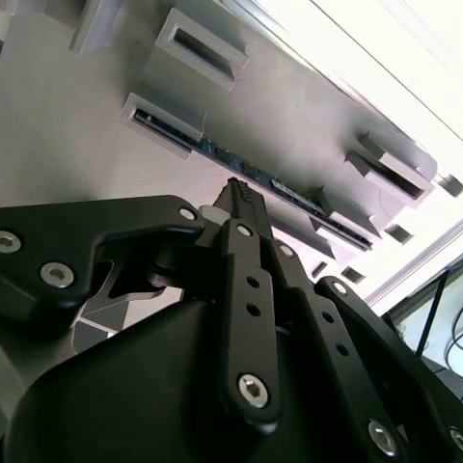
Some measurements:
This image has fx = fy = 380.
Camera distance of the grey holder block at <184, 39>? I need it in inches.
around 6.0 in
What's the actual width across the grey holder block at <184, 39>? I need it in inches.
around 0.6 in
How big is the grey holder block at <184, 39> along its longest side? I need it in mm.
around 34 mm
